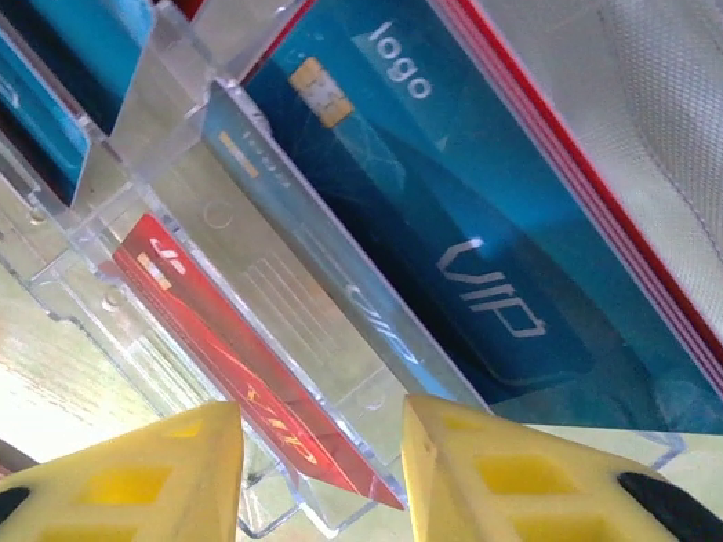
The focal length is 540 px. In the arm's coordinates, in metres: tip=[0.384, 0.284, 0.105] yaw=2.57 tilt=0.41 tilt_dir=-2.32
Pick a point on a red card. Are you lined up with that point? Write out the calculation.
Red card: pixel (232, 384)
Where the gripper would land: (298, 311)
Error right in the image ≈ -0.020 m
Error up in the image ≈ -0.010 m
Image right, in the arm's axes = (cos(yaw), sin(yaw)) = (cos(2.57), sin(2.57)) = (-0.841, 0.541)
Image up, in the arm's axes = (-sin(yaw), cos(yaw)) = (-0.541, -0.841)
Move = error right × image right + error up × image up = -0.020 × (-0.841, 0.541) + (-0.010) × (-0.541, -0.841) = (0.022, -0.002) m
Goal = tip + move = (0.384, 0.284) + (0.022, -0.002) = (0.406, 0.282) m
Length of the move = √(0.022² + (-0.002)²) = 0.022 m
Lined up (within 0.02 m)? 0.022 ≥ 0.02, so no
